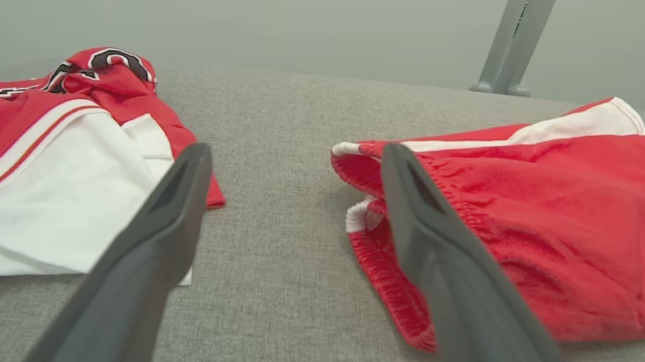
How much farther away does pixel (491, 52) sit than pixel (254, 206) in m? roughly 0.488 metres
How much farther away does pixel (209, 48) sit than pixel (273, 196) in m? roughly 0.447 metres
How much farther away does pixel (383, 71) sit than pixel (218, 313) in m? roughly 0.551 metres
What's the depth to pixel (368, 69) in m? roughly 0.752 metres
